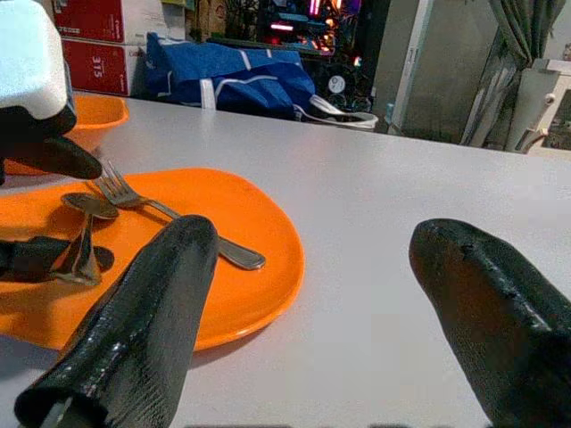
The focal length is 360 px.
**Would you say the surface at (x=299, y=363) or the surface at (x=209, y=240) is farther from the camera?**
the surface at (x=299, y=363)

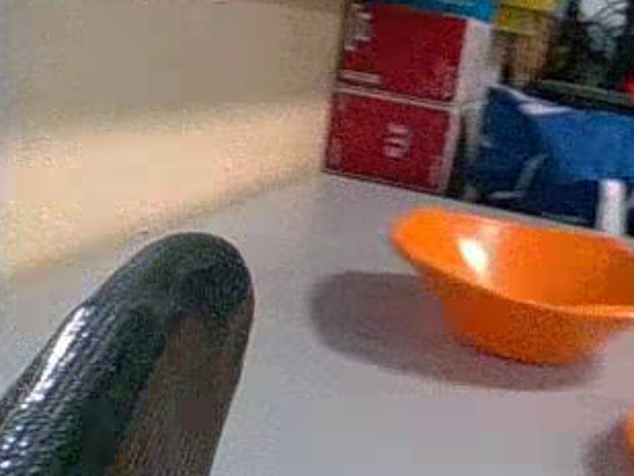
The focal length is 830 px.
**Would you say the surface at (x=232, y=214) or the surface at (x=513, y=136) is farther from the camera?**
the surface at (x=513, y=136)

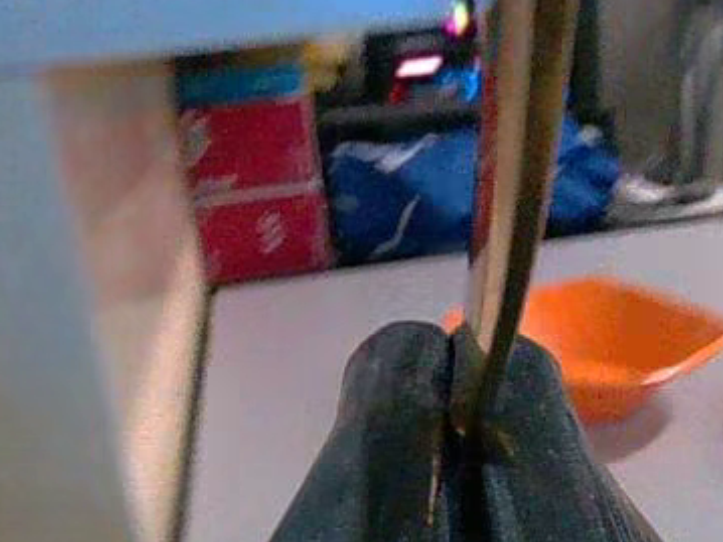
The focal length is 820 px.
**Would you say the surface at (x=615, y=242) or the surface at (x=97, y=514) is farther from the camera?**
the surface at (x=615, y=242)

